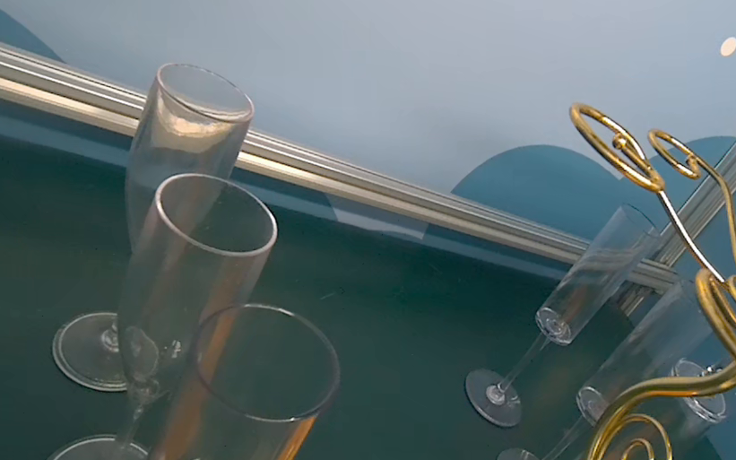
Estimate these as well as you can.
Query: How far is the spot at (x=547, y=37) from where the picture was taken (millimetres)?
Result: I'd say 654 mm.
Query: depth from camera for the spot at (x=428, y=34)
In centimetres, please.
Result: Maybe 62.6 cm.
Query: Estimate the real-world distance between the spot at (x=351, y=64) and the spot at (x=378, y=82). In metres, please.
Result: Around 0.035 m, point to point.
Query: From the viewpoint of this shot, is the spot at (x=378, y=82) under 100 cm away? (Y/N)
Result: Y.
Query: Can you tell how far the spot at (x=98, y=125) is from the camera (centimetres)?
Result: Its depth is about 56.6 cm.
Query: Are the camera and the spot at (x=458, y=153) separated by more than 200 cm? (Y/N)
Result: N.
